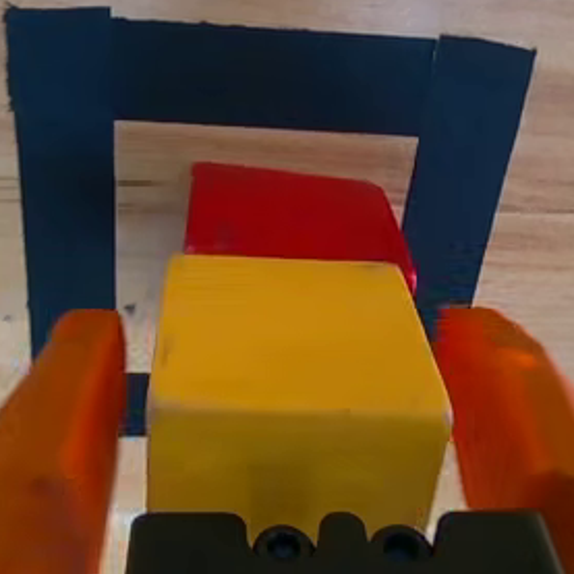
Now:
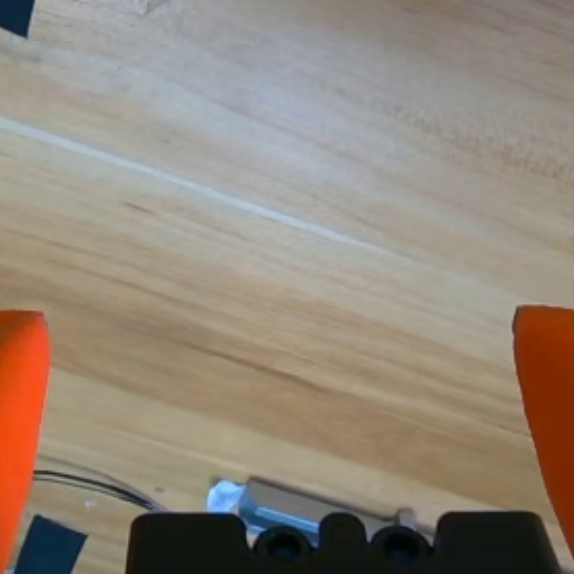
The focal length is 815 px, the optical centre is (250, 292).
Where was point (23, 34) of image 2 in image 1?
hidden
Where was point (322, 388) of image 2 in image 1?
out of view
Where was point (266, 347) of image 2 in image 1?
out of view
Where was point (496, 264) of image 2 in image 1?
out of view
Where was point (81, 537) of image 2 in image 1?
out of view
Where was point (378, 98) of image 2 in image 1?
out of view
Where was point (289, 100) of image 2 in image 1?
out of view
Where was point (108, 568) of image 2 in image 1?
out of view
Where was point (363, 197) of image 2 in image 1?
out of view
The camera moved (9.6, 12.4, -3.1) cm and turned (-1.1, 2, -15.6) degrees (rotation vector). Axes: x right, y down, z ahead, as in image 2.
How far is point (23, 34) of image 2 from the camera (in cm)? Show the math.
Match in image 1: hidden, so can't triangulate
Depth by eye ≈ 24.4 cm
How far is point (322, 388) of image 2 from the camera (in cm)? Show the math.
Match in image 1: out of view, so can't triangulate
Depth by eye ≈ 30.4 cm
